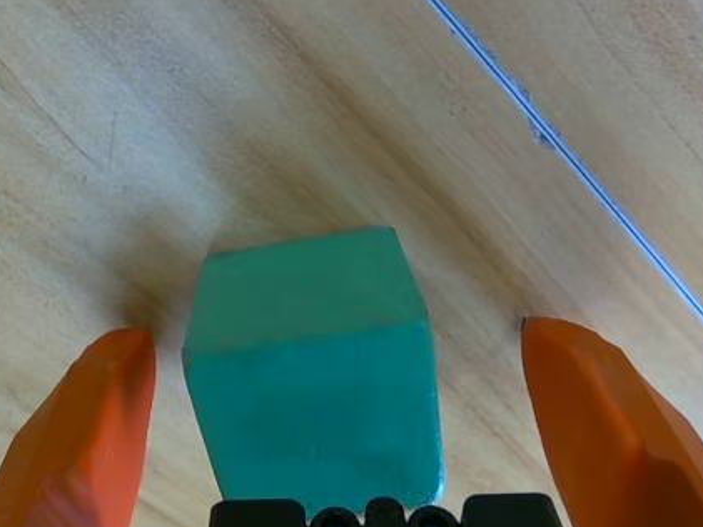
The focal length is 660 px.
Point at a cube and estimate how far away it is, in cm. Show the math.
Location: (314, 371)
Edge pixels: (192, 400), (434, 360)
Size in the image = √((434 − 192)² + (400 − 360)²) = 245 px
True size ≈ 4.0 cm
Distance = focal length × true size / size in the image = 660 × 4.0 / 245 = 10.8 cm
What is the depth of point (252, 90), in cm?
12.3
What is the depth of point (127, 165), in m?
0.13
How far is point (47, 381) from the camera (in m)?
0.15
